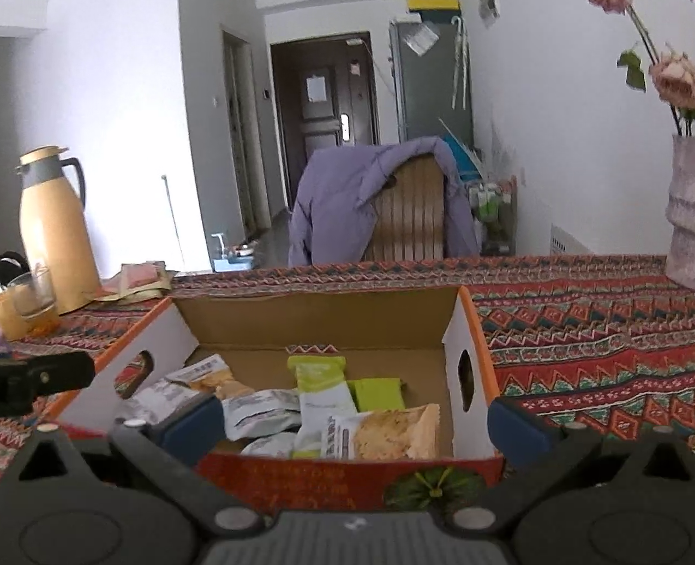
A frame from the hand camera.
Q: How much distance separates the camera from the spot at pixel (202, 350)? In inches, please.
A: 17.9
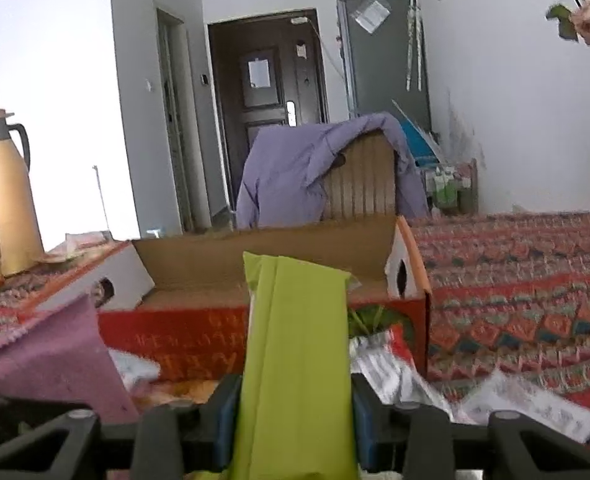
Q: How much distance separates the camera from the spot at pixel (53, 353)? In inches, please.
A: 6.1
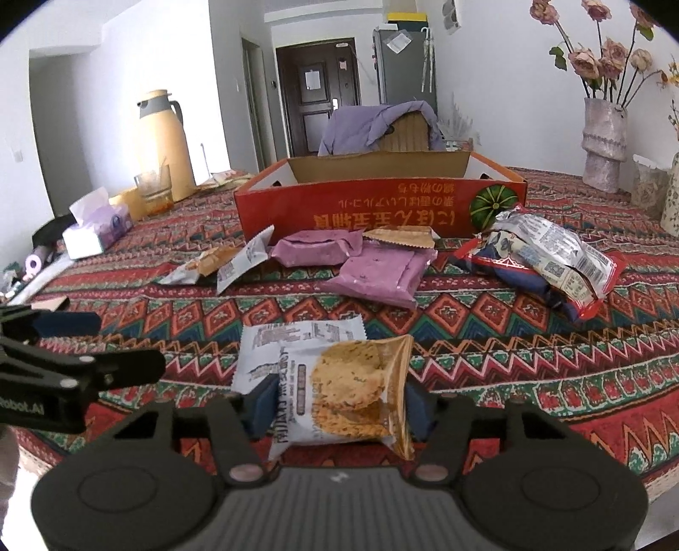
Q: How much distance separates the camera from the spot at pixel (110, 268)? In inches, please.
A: 14.9
